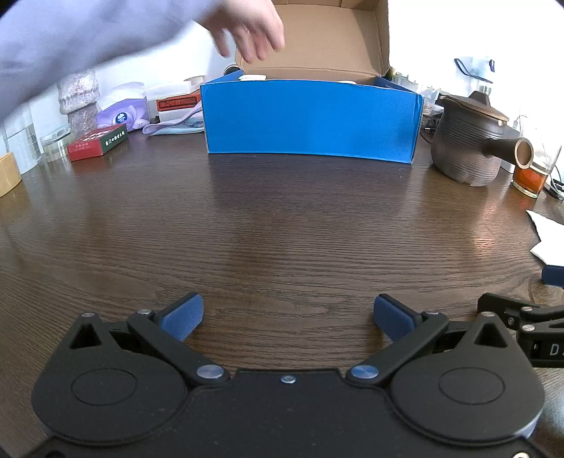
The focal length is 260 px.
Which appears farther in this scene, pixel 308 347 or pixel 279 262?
pixel 279 262

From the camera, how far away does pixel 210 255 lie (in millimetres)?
193

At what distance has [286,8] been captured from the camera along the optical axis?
1.422ft

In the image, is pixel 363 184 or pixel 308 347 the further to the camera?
pixel 363 184

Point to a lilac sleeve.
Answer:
(71,46)

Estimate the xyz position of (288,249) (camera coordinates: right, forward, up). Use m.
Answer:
(0.005, 0.200, -0.014)

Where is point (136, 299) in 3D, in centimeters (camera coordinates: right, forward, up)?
(-10.2, 15.8, -4.8)

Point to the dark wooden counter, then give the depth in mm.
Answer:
[282, 225], 223 mm

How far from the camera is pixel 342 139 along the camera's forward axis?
318 mm

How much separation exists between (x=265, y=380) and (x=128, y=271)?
0.170 metres

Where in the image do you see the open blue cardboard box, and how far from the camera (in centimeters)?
[310, 119], 30.6 centimeters

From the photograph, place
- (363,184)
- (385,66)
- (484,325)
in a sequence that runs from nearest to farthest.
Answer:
(484,325)
(363,184)
(385,66)

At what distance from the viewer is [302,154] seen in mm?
345

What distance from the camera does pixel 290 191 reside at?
268mm

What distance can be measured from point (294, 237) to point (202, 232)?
78 mm

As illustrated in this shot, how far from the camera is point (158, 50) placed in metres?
0.535

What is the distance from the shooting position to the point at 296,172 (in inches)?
11.94

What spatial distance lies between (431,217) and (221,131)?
0.282m

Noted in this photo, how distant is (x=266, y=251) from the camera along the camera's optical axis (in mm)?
198

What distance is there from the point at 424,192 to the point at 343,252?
15.7cm
